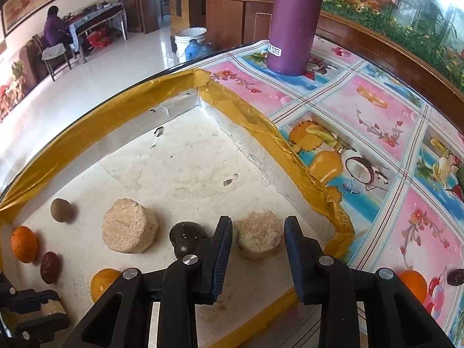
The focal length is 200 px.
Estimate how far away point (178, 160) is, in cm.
16.0
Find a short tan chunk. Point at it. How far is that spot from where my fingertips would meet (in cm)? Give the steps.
Where the fingertips would meet: pixel (258, 225), depth ≈ 12.9 cm
Short tan chunk: pixel (259, 238), depth ≈ 11.7 cm
Forward = object depth - fingertip depth = 11.7 - 12.9 = -1.2 cm
Right of the fingertips ≈ 0.1 cm
Down from the fingertips ≈ 0.5 cm
Total distance = sqrt(forward^2 + right^2 + down^2) = sqrt((-1.2)^2 + 0.1^2 + 0.5^2) = 1.3 cm
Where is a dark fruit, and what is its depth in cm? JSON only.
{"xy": [187, 239], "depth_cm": 10.8}
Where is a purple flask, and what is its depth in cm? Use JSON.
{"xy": [297, 15], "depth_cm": 19.5}
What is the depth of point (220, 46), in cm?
129.2
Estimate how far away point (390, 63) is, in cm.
74.0
